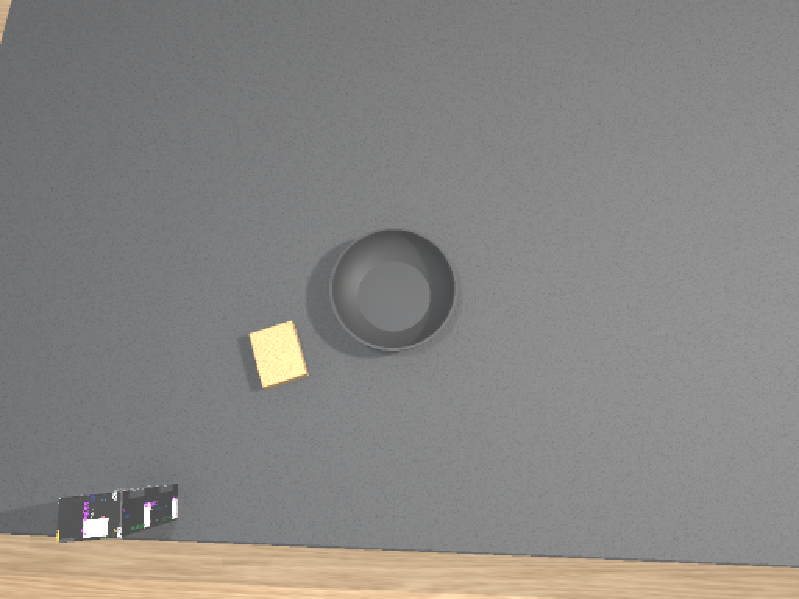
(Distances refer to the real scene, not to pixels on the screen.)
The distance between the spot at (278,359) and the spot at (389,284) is 4.8 inches.
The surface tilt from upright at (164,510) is 0 deg.
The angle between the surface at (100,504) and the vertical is 90 deg.
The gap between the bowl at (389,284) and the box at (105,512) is 7.6 inches.
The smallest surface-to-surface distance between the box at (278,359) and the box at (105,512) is 4.2 inches.
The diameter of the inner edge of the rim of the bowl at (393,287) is 4.3 inches.
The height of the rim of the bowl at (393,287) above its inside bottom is 1.1 inches.
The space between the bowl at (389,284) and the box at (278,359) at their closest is 1.6 inches.
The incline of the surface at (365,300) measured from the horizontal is 1 deg.
